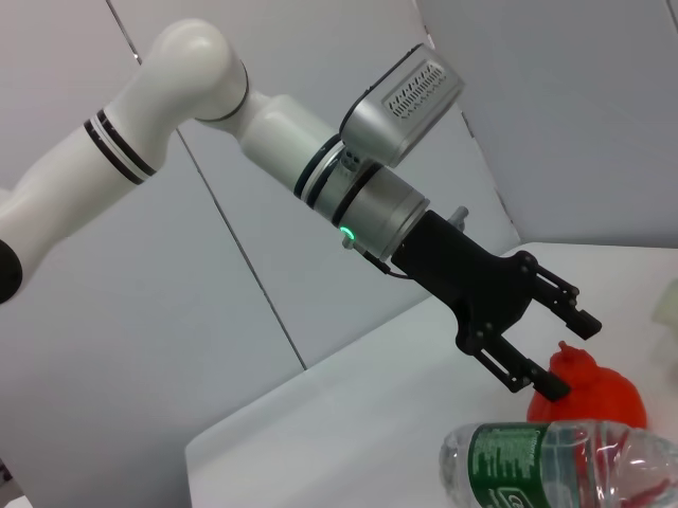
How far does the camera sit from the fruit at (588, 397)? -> around 45.1 centimeters
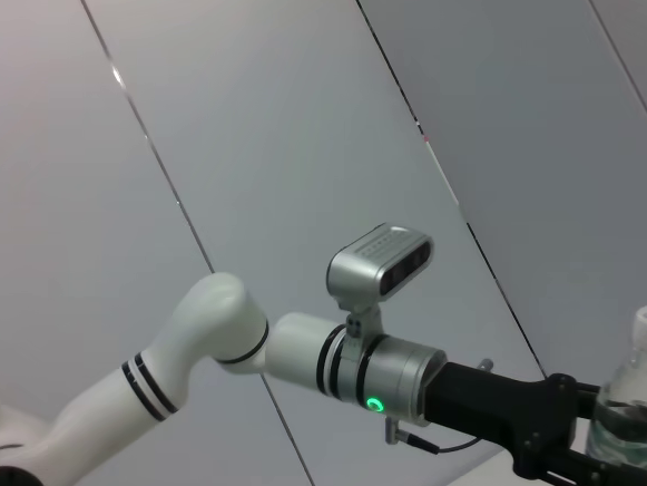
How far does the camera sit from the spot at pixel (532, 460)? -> around 45.9 centimeters
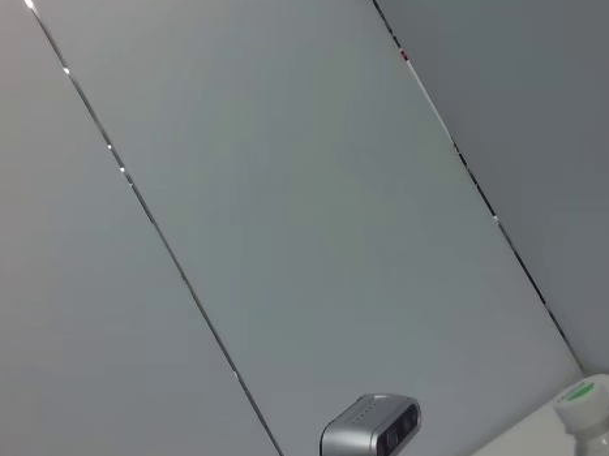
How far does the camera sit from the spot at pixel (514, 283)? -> around 103.7 centimeters
